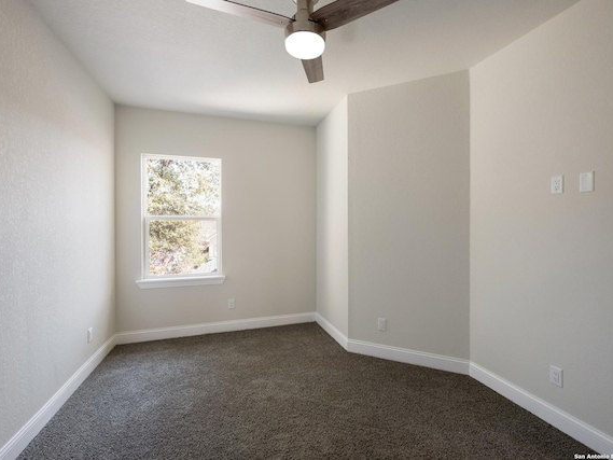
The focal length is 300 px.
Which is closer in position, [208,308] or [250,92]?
[250,92]

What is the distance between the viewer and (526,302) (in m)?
1.96

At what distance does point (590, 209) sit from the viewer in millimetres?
1592

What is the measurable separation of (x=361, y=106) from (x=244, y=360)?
267cm

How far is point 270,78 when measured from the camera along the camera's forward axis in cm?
259

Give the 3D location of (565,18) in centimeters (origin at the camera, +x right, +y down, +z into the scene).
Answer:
(155, -126, 169)

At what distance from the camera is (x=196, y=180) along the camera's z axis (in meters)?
3.58

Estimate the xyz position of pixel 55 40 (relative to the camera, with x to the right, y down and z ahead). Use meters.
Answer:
(-1.70, -1.29, 2.11)

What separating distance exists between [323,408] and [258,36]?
2.57m

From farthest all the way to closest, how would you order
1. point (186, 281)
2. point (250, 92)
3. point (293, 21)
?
1. point (186, 281)
2. point (250, 92)
3. point (293, 21)

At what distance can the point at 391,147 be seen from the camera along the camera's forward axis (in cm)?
272

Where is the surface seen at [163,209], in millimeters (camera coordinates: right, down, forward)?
(-1615, -234, 3469)

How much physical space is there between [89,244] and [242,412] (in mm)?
1927

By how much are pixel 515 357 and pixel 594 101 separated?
169 centimetres

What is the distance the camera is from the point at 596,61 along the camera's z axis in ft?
5.11

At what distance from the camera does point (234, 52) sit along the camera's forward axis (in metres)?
2.21

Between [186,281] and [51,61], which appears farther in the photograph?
[186,281]

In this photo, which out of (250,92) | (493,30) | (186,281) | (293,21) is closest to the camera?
(293,21)

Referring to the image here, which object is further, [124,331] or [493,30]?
[124,331]

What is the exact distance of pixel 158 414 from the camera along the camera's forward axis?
2054mm

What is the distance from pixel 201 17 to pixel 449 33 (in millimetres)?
1601

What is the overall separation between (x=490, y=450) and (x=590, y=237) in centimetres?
132

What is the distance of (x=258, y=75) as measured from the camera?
2.56 m
